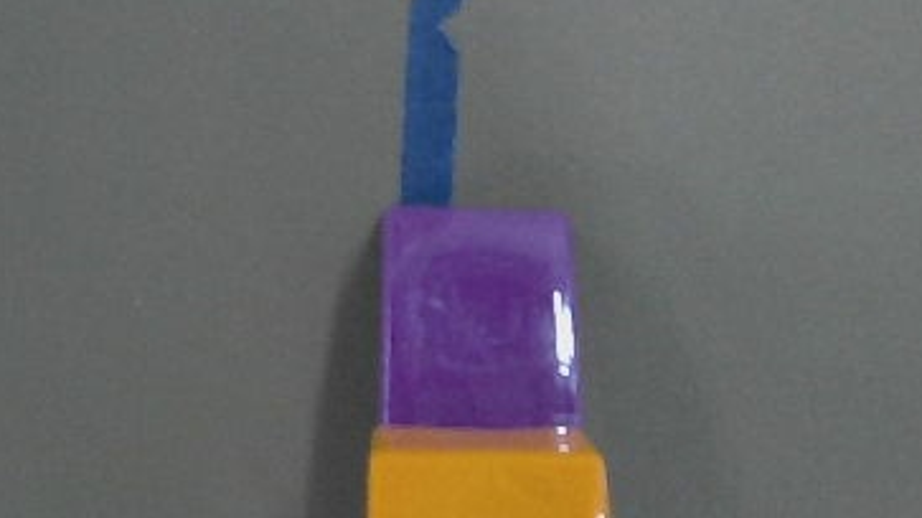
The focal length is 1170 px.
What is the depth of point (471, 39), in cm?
21.7
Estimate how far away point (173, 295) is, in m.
0.211
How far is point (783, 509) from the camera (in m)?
0.210
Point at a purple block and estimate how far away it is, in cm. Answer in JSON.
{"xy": [478, 293], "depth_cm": 18.5}
